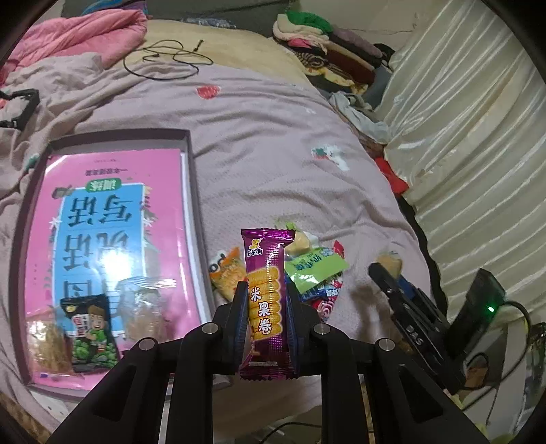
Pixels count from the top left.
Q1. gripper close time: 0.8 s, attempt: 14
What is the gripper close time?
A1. The gripper close time is 0.8 s.

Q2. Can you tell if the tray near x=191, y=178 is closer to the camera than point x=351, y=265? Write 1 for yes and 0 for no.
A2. 1

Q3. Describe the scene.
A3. A dark gripper holds a purple and orange packet upright above a pale sheet. To the left is a pink-based tray with a blue panel and a few packets in it, and more colourful packets lie on the sheet behind the gripper. Folded clothes are piled at the back, and a pale curtain hangs on the right.

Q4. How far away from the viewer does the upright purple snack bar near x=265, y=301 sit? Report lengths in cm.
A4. 10.6

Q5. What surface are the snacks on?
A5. They are on a bed or similar soft surface covered with a pale, greyish-pink sheet, some of them inside a tray.

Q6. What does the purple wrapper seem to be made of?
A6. Shiny plastic or foil film

